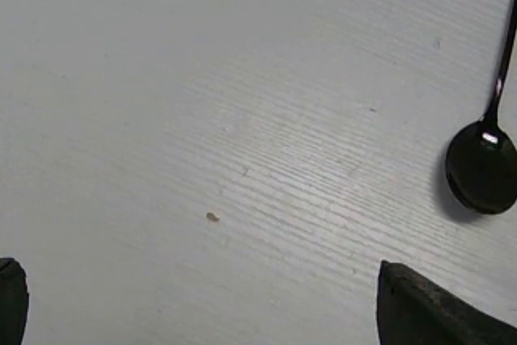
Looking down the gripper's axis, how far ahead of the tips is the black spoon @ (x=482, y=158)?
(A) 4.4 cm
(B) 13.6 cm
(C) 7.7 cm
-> (B)
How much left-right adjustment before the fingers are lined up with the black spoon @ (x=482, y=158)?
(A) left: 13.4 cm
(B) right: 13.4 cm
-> (B)
